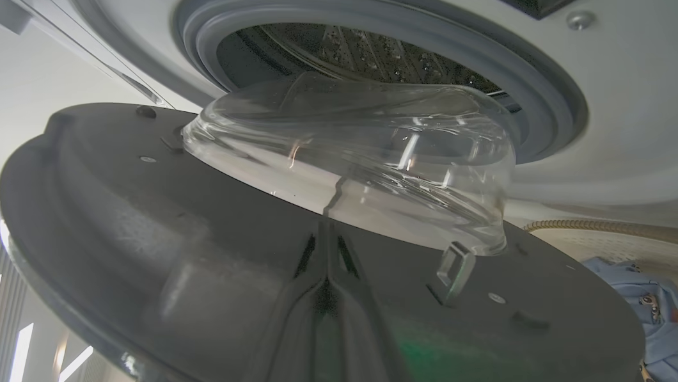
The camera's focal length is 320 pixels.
| lens-to-pixel <665, 302> distance | 14 inches |
| pixel <590, 221> depth | 16 inches |
| pixel <604, 240> distance from viewpoint | 17 inches |
| pixel <625, 181> depth (from camera) | 10 inches |
| depth of pixel <597, 201> | 13 inches |
